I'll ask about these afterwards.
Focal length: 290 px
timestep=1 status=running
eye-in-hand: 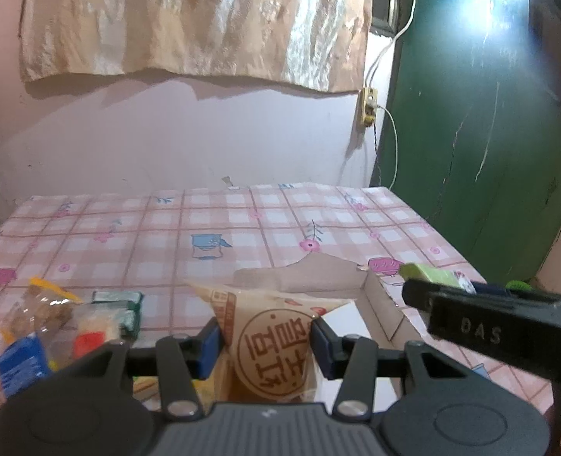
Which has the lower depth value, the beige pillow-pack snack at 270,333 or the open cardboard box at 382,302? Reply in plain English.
The beige pillow-pack snack is nearer.
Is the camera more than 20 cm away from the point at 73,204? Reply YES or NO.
YES.
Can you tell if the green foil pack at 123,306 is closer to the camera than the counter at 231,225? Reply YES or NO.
YES.
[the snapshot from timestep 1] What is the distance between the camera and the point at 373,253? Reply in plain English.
I'd estimate 42.8 cm.
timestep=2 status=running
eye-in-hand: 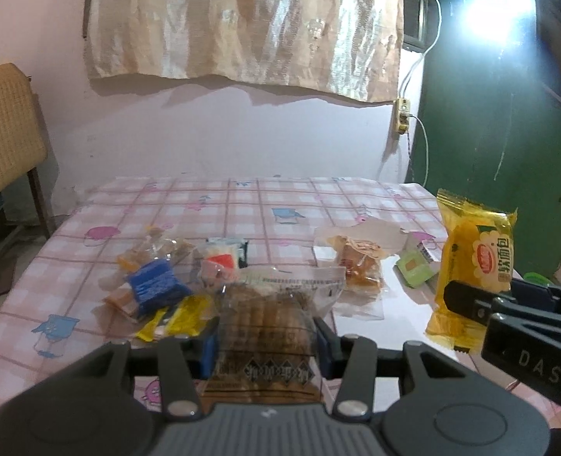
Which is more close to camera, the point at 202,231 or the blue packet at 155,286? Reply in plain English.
The blue packet at 155,286 sits closer.
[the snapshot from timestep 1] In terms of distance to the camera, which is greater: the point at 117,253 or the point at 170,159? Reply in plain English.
The farther one is the point at 170,159.
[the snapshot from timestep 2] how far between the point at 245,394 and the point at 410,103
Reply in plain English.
Roughly 132.0 cm.
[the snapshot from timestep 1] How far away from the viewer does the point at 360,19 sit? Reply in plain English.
Close to 82.6 cm.
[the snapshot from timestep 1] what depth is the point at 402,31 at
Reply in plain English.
It's 83.7 cm away.
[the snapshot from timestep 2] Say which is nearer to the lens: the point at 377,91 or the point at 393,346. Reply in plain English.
That's the point at 393,346.
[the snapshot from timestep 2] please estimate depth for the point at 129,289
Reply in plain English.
That's 29.5 cm.
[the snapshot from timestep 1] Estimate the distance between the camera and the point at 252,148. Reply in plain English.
101.7 cm or so.
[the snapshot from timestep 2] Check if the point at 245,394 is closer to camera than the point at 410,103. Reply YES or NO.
YES.
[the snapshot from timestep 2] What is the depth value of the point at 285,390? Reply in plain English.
Approximately 9.6 cm.
